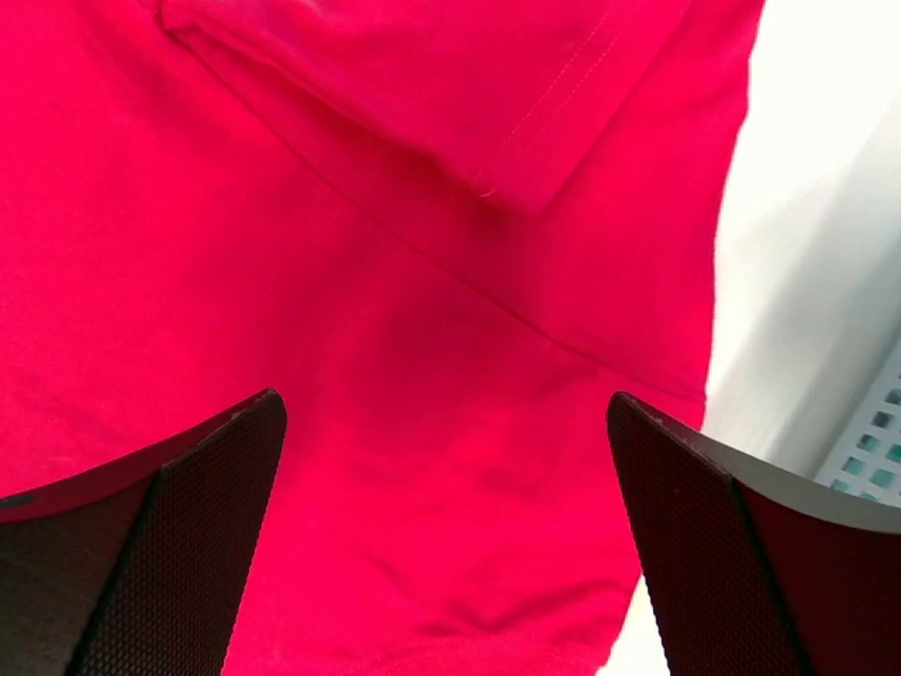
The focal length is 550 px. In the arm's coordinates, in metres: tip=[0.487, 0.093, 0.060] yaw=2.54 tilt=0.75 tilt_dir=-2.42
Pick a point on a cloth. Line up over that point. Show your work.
Cloth: at (424, 217)
Spot straight below the gripper: (417, 371)
Error right in the image ≈ 0.002 m
Error up in the image ≈ 0.052 m
Image right, in the arm's axes = (cos(yaw), sin(yaw)) = (cos(2.54), sin(2.54)) = (-0.824, 0.566)
Image up, in the arm's axes = (-sin(yaw), cos(yaw)) = (-0.566, -0.824)
Move = error right × image right + error up × image up = 0.002 × (-0.824, 0.566) + 0.052 × (-0.566, -0.824) = (-0.031, -0.042) m
New position = tip + move = (0.487, 0.093) + (-0.031, -0.042) = (0.456, 0.051) m
Distance to move = √((-0.031)² + (-0.042)²) = 0.052 m
Lined up before moving (within 0.02 m)? 0.052 ≥ 0.02, so no
